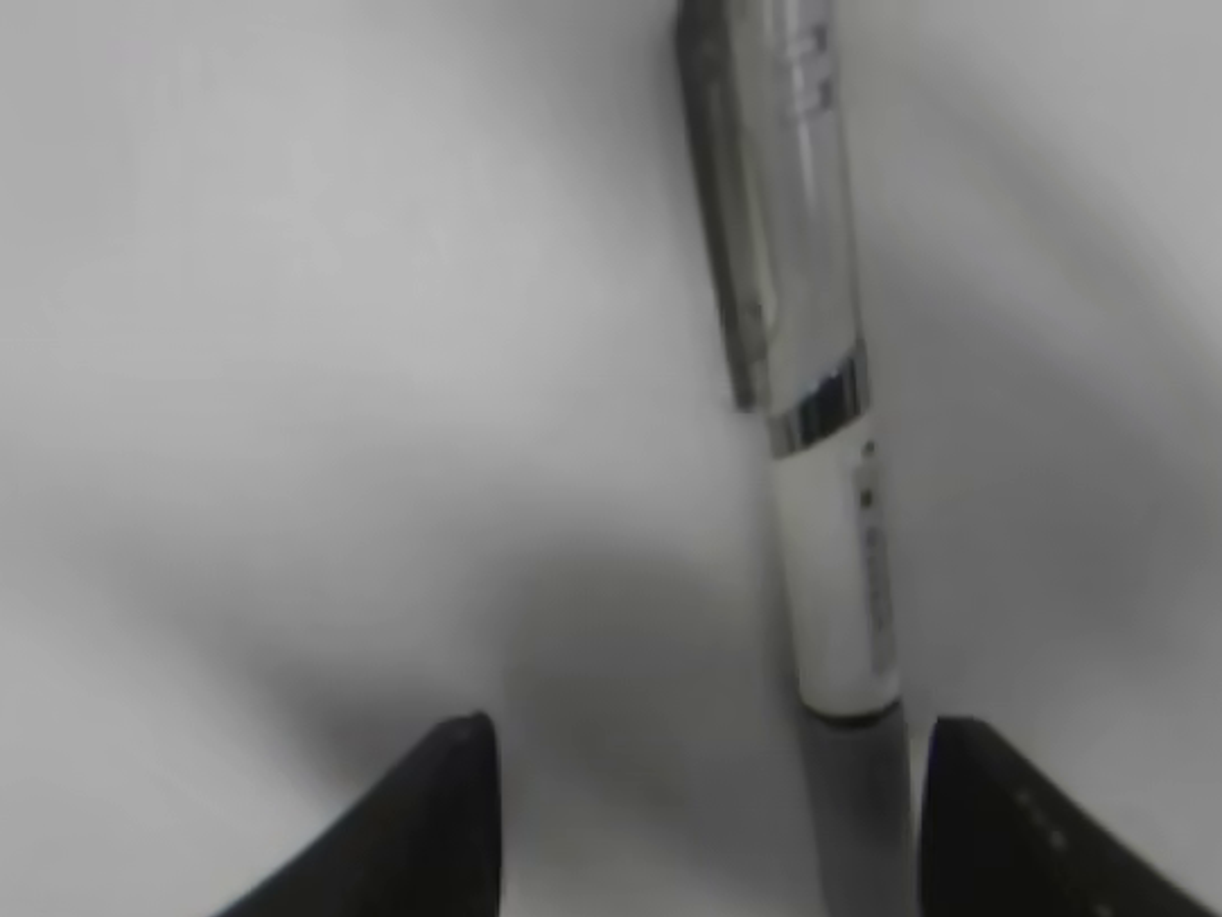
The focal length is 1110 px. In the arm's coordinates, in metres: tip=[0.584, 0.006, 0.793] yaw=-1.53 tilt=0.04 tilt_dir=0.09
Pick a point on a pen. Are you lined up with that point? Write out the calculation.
Pen: at (832, 588)
Where the gripper would land: (704, 734)
Offset right in the image ~ 0.013 m
Offset up in the image ~ 0.022 m
Image right, in the arm's axes = (cos(yaw), sin(yaw)) = (cos(-1.53), sin(-1.53)) = (0.041, -0.999)
Image up, in the arm's axes = (-sin(yaw), cos(yaw)) = (0.999, 0.041)
Move = offset right * image right + offset up * image up = 0.013 * (0.041, -0.999) + 0.022 * (0.999, 0.041) = (0.023, -0.012) m
New position = tip + move = (0.584, 0.006) + (0.023, -0.012) = (0.607, -0.006) m
Length of the move = sqrt(0.023**2 + (-0.012)**2) = 0.026 m
Lined up (within 0.02 m)? 0.026 >= 0.02, so no
